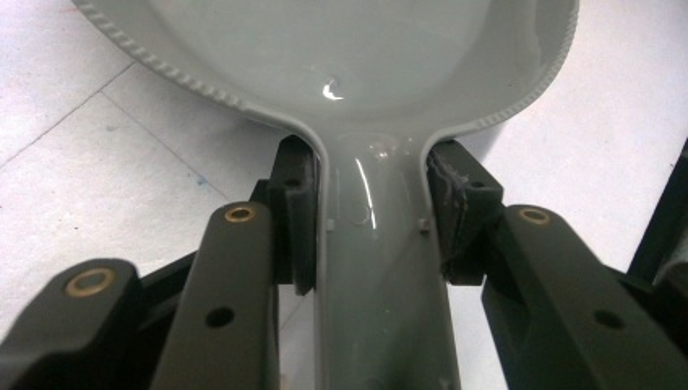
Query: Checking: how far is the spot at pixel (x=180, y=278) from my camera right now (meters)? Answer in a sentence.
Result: Relative to the camera, the spot at pixel (x=180, y=278) sits at a depth of 0.073 m.
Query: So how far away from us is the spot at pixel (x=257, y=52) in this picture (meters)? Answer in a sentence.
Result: Along the camera's viewing axis, the spot at pixel (x=257, y=52) is 0.117 m out.
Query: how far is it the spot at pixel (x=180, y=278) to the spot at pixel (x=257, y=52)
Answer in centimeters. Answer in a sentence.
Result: A straight line from the spot at pixel (x=180, y=278) to the spot at pixel (x=257, y=52) would be 7.8 cm long.
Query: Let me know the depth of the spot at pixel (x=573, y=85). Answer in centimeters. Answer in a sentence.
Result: The camera sees the spot at pixel (x=573, y=85) at a depth of 16.5 cm.
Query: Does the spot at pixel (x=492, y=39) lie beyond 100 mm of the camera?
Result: Yes
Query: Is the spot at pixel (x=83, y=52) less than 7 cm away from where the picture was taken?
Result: No
